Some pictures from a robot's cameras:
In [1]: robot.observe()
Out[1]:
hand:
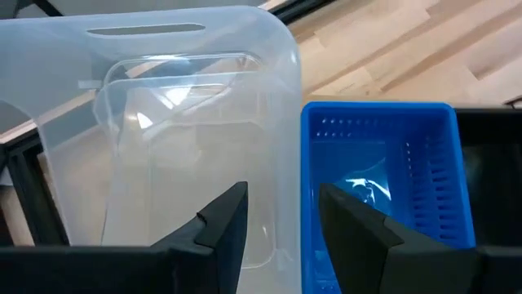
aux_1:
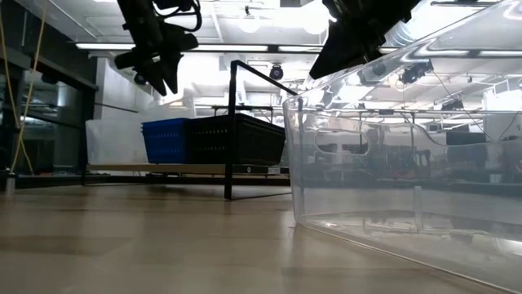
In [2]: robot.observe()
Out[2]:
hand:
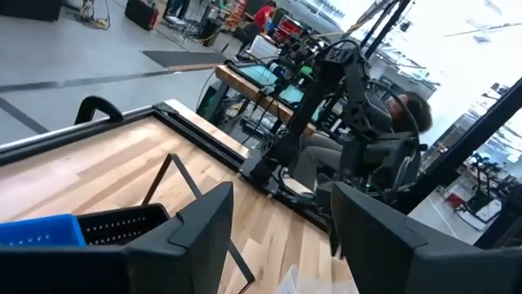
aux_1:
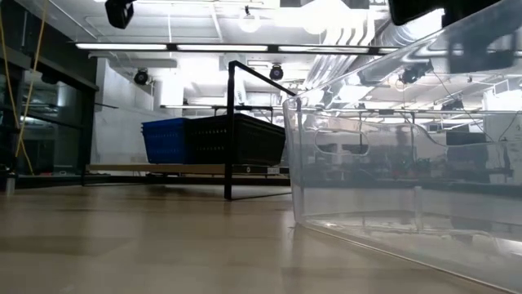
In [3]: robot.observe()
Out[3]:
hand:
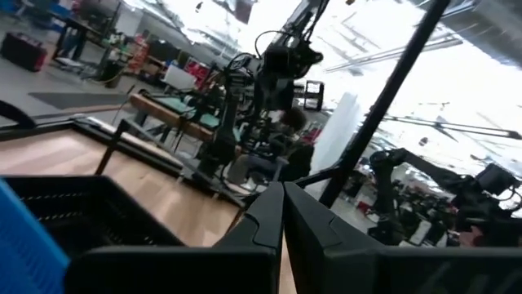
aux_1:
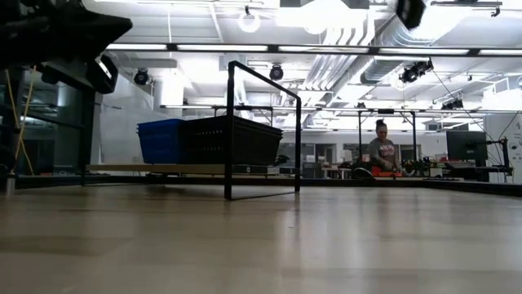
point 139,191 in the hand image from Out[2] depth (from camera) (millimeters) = 518
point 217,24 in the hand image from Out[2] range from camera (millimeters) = 5261
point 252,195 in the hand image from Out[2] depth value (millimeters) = 719
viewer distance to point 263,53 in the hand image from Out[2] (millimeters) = 1908
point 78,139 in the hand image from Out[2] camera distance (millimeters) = 537
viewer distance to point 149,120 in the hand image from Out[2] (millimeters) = 738
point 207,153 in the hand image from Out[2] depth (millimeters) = 766
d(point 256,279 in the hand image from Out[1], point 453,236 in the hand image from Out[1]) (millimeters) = 165
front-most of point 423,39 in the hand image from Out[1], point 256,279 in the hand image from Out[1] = point 256,279 in the hand image from Out[1]
